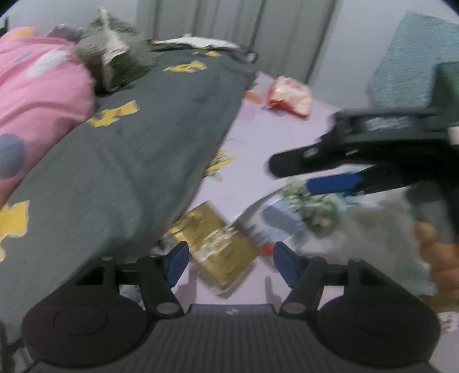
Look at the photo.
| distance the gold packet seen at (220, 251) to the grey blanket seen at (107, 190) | 11.4 centimeters |
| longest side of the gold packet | 7.3 centimeters |
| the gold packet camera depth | 18.2 centimeters |
